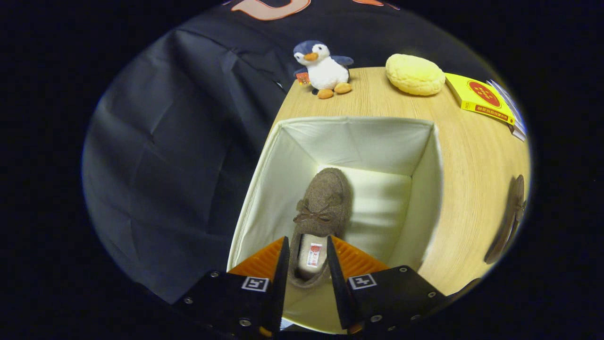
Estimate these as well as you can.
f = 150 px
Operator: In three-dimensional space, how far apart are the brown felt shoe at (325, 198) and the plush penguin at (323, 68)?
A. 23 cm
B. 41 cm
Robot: B
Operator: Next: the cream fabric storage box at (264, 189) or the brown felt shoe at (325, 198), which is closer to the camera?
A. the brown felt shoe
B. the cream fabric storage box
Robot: B
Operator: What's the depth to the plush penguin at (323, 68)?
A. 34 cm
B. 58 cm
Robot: A
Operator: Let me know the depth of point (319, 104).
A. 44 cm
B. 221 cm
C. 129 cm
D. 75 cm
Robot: A
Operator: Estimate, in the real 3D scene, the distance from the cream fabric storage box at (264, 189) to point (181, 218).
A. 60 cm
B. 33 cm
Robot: A
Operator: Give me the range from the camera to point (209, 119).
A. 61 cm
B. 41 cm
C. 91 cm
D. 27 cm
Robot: A
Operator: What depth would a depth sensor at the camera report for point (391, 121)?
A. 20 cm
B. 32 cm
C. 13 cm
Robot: C
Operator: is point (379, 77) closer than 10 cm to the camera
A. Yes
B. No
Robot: B
